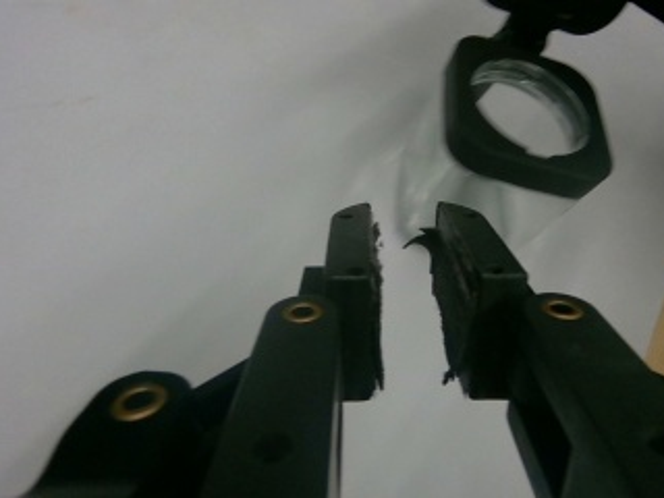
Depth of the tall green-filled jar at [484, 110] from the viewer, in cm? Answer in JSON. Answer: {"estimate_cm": null}
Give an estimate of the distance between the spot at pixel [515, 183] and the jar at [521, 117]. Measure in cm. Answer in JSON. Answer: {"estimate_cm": 17.4}
